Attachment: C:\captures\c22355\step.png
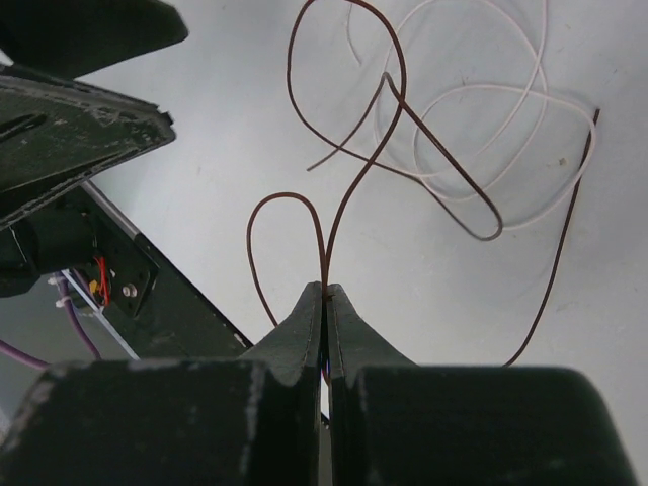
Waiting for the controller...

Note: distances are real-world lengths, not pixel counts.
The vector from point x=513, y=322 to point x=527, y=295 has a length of 0.7 inches.
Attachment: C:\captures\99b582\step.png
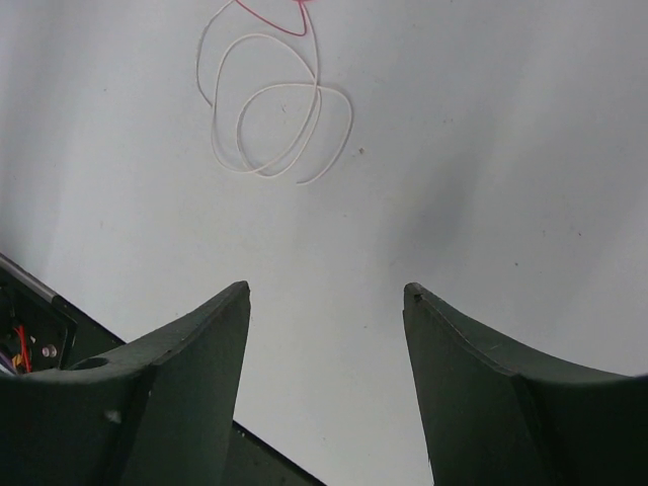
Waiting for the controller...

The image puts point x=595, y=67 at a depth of 8.7 inches.
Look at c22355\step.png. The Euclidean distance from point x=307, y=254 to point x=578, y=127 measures 7.4 inches.
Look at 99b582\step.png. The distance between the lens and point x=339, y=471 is 12.0 inches.
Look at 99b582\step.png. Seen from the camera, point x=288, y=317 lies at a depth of 12.2 inches.
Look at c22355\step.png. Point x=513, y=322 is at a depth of 9.3 inches.
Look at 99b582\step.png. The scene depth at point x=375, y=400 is 11.4 inches.
